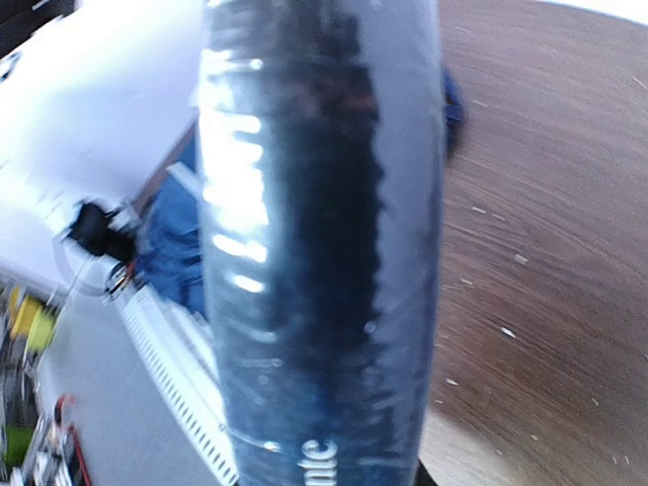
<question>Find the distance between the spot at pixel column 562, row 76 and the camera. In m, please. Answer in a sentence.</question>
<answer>The depth is 0.328 m.</answer>
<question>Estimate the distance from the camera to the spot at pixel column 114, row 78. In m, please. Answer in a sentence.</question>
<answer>I'd say 0.584 m.</answer>
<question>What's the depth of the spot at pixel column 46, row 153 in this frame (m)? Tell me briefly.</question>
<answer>Looks like 0.538 m.</answer>
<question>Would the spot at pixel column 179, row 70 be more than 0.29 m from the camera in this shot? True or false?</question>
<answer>True</answer>
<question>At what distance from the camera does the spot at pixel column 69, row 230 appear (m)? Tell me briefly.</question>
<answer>Approximately 0.442 m.</answer>
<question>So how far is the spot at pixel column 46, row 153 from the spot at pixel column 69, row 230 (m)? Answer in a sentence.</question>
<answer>I'd say 0.266 m.</answer>
